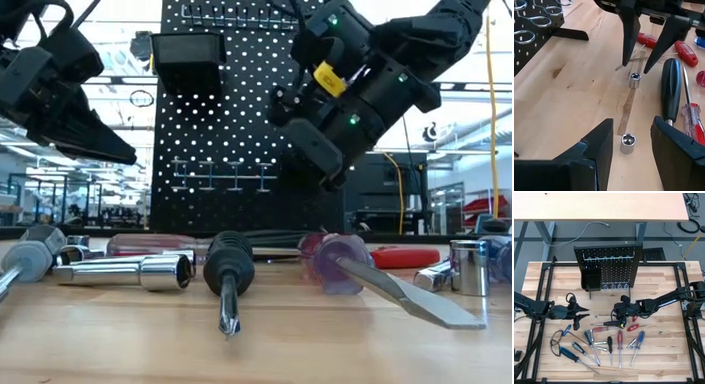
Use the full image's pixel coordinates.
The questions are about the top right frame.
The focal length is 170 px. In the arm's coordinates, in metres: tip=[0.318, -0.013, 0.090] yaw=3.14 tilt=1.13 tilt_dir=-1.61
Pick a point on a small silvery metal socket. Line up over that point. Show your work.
Small silvery metal socket: at (628, 143)
Going straight down, the gripper lands at: (621, 180)
Offset right in the image ≈ 0.006 m
Offset up in the image ≈ 0.033 m
Image right, in the arm's axes = (cos(yaw), sin(yaw)) = (cos(3.14), sin(3.14)) = (-1.000, 0.002)
Image up, in the arm's axes = (-sin(yaw), cos(yaw)) = (-0.002, -1.000)
Move = offset right × image right + offset up × image up = 0.006 × (-1.000, 0.002) + 0.033 × (-0.002, -1.000) = (-0.006, -0.033) m
New position = tip + move = (0.318, -0.013) + (-0.006, -0.033) = (0.312, -0.046) m
Length of the move = √((-0.006)² + (-0.033)²) = 0.034 m
Lined up already (within 0.02 m)? 0.034 ≥ 0.02, so no
